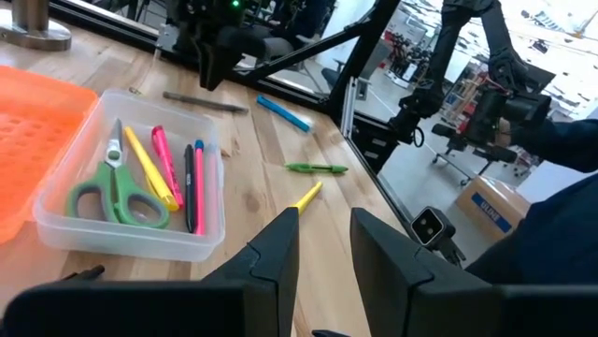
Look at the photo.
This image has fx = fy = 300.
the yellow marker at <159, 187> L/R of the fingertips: left
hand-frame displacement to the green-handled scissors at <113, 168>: 192 millimeters left; 42 millimeters down; 176 millimeters forward
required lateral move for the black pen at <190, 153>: left
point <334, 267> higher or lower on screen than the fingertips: lower
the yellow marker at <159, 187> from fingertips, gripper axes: 149 millimeters left; 60 millimeters down; 173 millimeters forward
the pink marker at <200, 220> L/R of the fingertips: left
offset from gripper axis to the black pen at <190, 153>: 146 millimeters left; 50 millimeters down
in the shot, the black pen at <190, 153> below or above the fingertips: above
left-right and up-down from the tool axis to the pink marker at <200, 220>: 108 millimeters left; 89 millimeters down
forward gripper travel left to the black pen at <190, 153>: 255 millimeters
